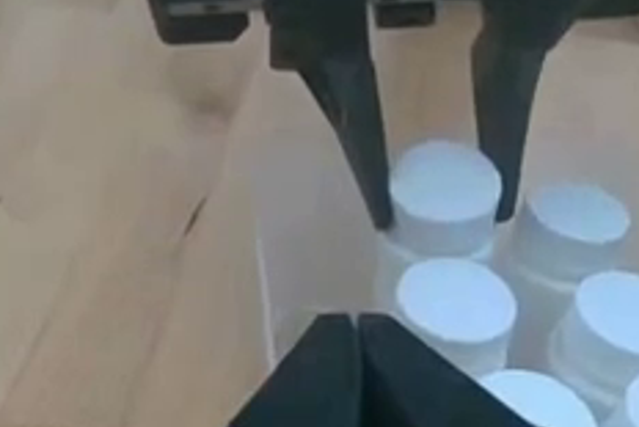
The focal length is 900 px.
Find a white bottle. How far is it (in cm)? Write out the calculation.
Pixel: (447, 174)
Opposite edges: (394, 223), (493, 236)
Size in pixels = sqrt((493 - 394)^2 + (236 - 223)^2) = 100 px
Physical size: about 3.2 cm
Depth = focal length * physical size / size in pixels = 900 * 3.2 / 100 = 28.8 cm
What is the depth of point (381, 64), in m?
0.524
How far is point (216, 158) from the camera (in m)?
0.437
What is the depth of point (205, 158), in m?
0.437
